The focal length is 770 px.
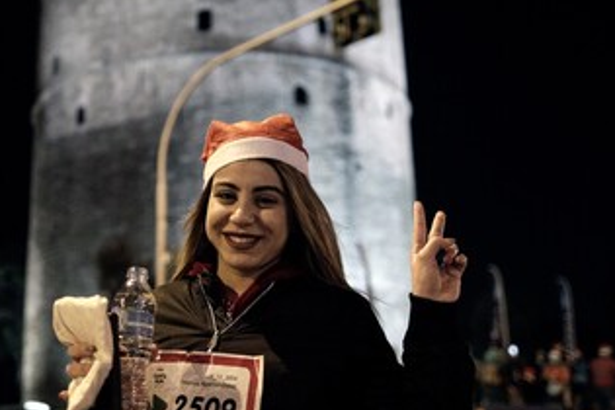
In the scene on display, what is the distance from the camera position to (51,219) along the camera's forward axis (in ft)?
89.6

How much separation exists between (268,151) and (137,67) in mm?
24811

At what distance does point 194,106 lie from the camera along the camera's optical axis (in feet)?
84.7

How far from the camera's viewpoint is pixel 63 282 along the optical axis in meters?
26.2

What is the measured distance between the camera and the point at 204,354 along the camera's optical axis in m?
2.03

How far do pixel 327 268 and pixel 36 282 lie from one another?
1075 inches

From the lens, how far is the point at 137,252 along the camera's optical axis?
82.6ft

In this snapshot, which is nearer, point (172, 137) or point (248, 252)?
point (248, 252)

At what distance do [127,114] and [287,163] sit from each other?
24621mm

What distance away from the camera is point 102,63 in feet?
86.9

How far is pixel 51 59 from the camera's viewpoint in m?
28.4

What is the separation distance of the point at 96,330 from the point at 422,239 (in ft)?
2.85

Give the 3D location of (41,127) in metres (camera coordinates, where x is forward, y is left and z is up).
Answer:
(28.56, 10.07, 2.93)

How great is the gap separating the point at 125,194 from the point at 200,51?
214 inches

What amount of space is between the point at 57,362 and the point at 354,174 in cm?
1196

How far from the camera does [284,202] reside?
2.25 meters

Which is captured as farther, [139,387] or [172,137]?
[172,137]

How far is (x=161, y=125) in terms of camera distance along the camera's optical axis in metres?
25.6

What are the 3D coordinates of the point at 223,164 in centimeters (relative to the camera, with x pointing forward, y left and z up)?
(228, 25, 12)

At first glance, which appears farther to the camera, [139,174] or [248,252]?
[139,174]

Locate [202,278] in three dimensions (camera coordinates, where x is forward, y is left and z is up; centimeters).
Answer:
(226, 31, -21)
